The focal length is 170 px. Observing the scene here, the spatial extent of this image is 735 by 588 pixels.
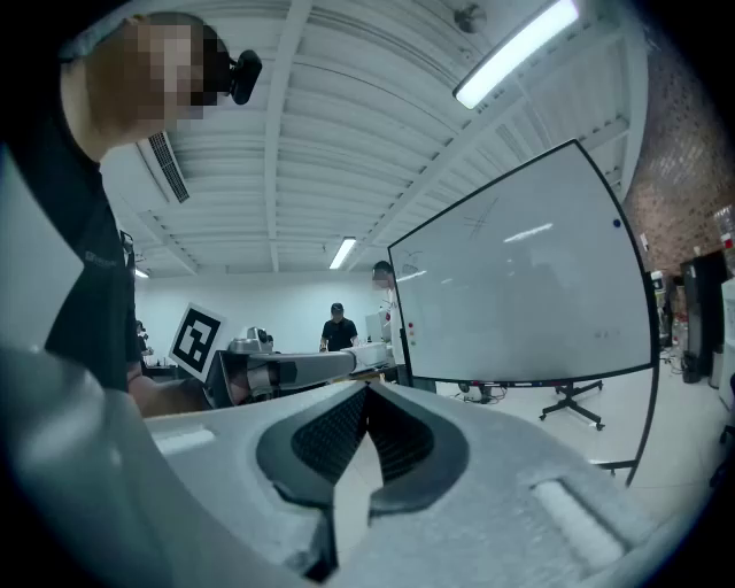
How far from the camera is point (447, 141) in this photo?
4.644 ft

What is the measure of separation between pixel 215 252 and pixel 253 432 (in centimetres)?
391.2

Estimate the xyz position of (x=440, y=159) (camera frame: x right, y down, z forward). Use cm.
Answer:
(81.1, -155.6, 160.0)

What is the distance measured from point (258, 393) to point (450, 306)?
0.865 m

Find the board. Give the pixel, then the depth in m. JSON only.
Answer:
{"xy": [517, 288], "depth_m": 0.577}

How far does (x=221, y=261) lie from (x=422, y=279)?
3.976 m

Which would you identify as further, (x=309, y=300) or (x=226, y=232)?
(x=309, y=300)

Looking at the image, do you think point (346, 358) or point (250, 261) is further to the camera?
point (250, 261)

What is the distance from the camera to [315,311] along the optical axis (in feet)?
12.643

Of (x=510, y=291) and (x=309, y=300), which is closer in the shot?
(x=510, y=291)

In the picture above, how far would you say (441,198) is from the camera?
7.819 feet

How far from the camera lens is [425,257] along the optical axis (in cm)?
94.5

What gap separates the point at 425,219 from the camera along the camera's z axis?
296.1 cm

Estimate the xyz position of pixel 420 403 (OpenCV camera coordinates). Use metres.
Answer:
(0.025, 0.052, 0.074)

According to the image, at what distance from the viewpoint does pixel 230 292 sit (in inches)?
122.19

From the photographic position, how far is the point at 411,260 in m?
1.025

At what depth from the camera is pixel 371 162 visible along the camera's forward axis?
1659 mm

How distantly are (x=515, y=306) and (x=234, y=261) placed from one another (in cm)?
431.0
